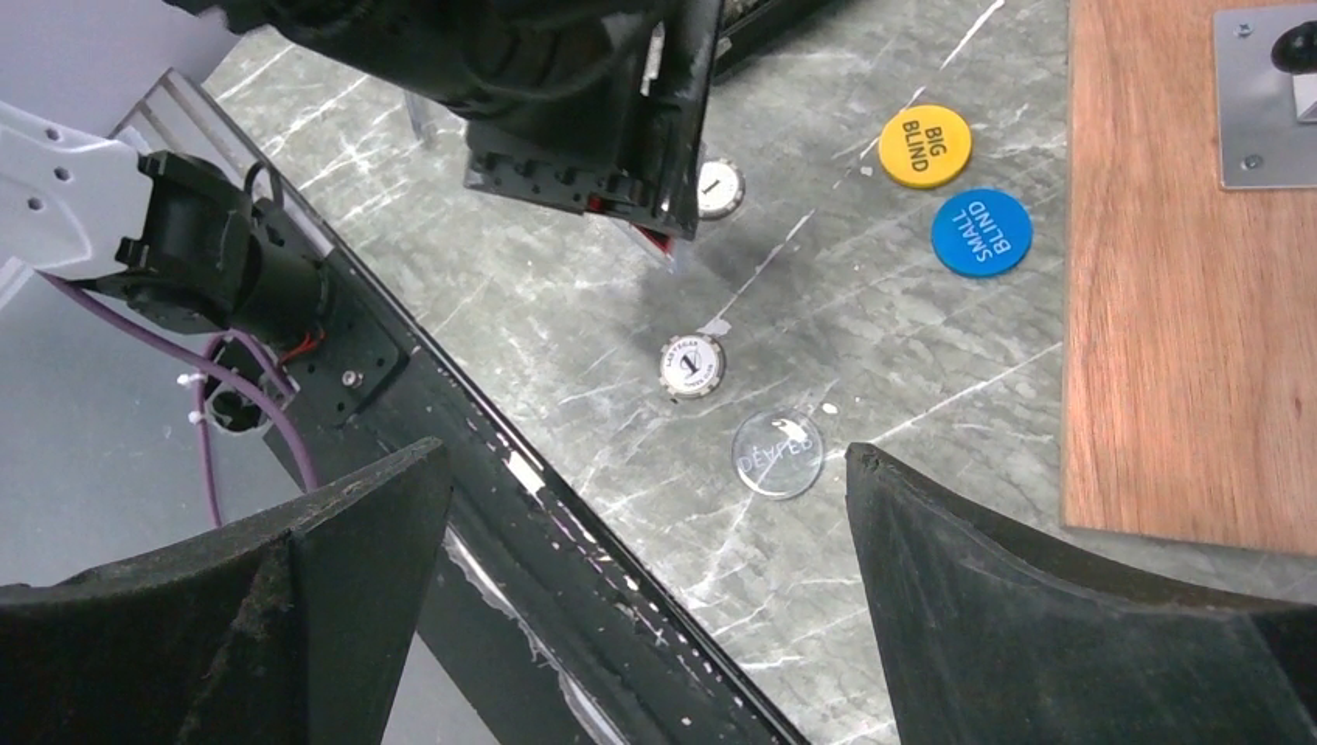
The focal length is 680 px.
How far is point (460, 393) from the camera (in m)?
0.436
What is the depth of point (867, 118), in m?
0.402
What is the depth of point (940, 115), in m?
0.384
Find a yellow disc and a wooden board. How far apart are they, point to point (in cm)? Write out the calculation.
Yellow disc: at (926, 140), depth ≈ 38.3 cm
Wooden board: at (1191, 314), depth ≈ 31.8 cm
Difference in the image plane ≈ 14.6 cm
Depth difference = 38.3 - 31.8 = 6.5 cm
Straight-line distance = sqrt(difference in the image plane^2 + depth difference^2) = sqrt(14.6^2 + 6.5^2) = 16.0 cm
